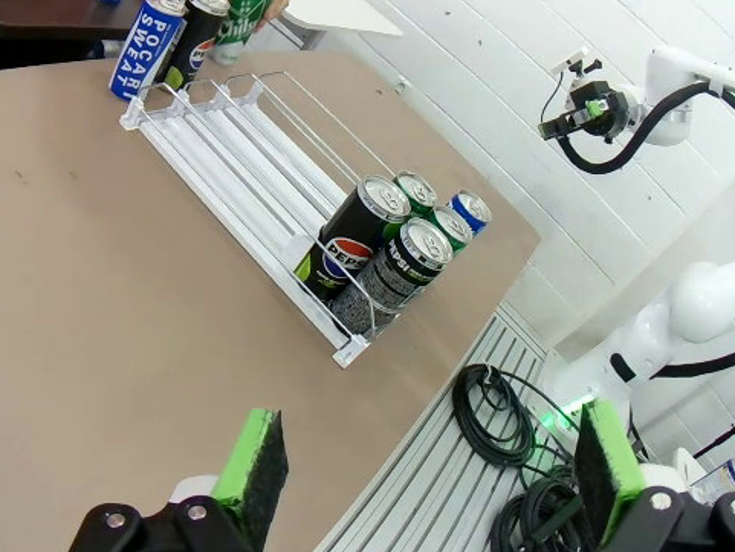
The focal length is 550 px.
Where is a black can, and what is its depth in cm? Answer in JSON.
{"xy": [372, 214], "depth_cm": 49.8}
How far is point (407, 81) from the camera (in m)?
2.093
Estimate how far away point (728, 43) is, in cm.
142.6
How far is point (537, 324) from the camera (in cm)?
213.7
